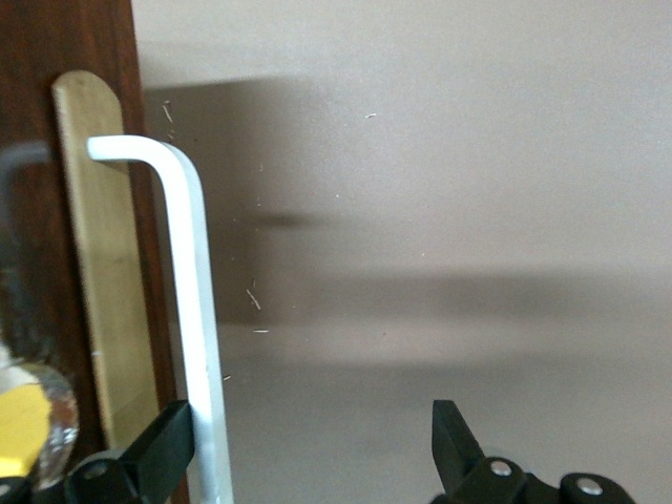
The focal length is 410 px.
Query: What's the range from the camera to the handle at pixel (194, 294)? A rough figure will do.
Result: Around 5 inches.
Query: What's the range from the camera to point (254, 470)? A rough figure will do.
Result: Around 12 inches.
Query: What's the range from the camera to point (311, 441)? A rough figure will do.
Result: Around 12 inches.
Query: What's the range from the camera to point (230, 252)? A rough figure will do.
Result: Around 11 inches.
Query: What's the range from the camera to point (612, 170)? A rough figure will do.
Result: Around 10 inches.
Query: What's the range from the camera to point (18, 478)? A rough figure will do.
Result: Around 4 inches.
